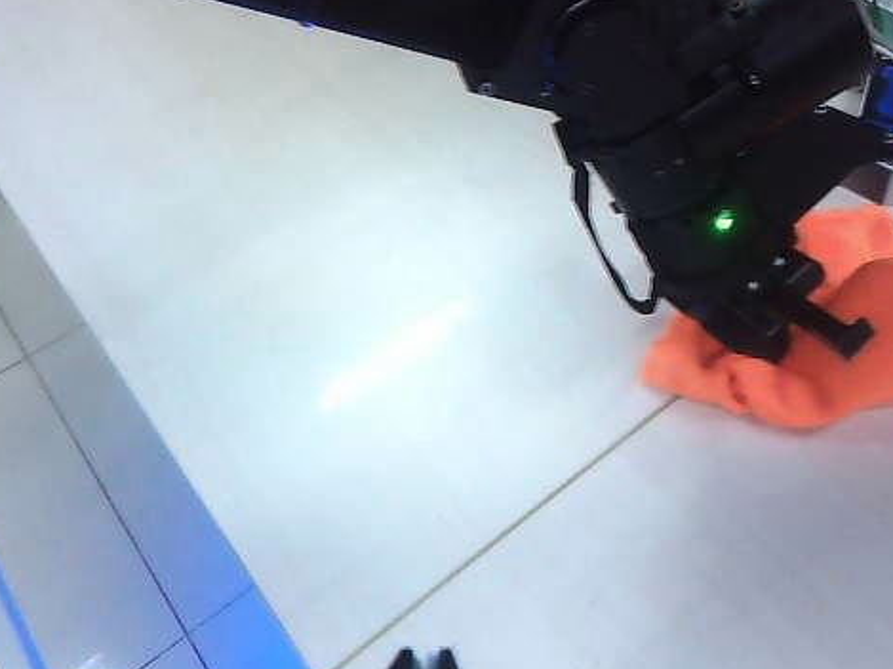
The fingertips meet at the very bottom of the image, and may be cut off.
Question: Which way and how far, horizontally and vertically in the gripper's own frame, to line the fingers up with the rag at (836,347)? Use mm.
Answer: 155 mm right, then 136 mm down

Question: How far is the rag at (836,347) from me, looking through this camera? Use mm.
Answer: approximately 397 mm

